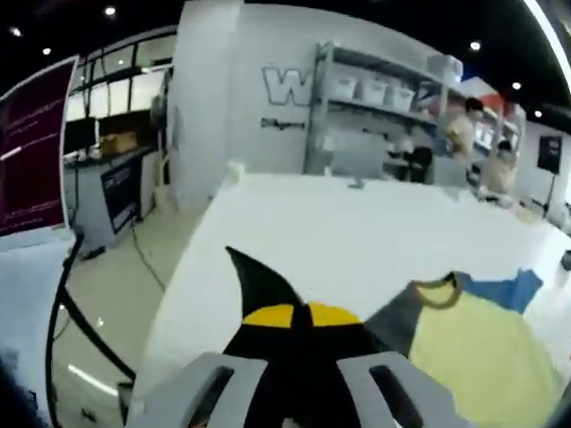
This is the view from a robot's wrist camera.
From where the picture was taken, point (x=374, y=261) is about 0.230 m away.
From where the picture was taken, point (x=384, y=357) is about 0.056 m away.
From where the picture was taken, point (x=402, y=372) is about 0.047 m away.
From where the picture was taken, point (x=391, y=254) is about 0.238 m away.
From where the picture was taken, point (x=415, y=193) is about 0.354 m away.
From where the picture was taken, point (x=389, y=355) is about 0.056 m away.
